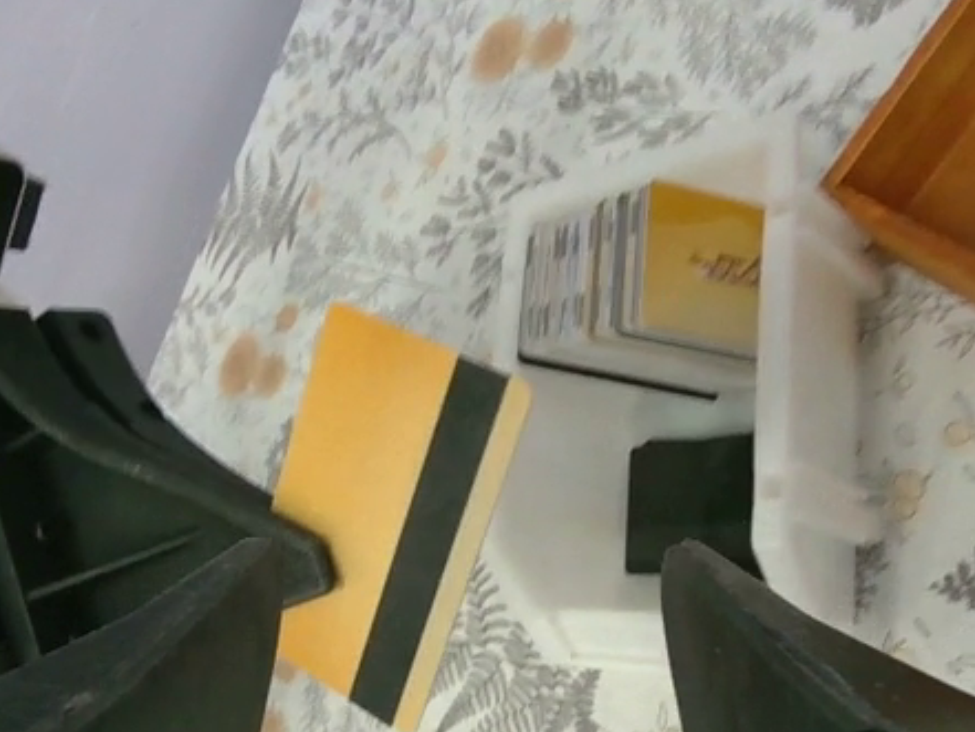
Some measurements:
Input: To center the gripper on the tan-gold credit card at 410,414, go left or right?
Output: left
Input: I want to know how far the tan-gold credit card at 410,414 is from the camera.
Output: 20.2 centimetres
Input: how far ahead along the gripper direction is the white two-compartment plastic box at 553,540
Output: 12.4 centimetres
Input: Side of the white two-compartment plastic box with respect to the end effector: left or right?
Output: right
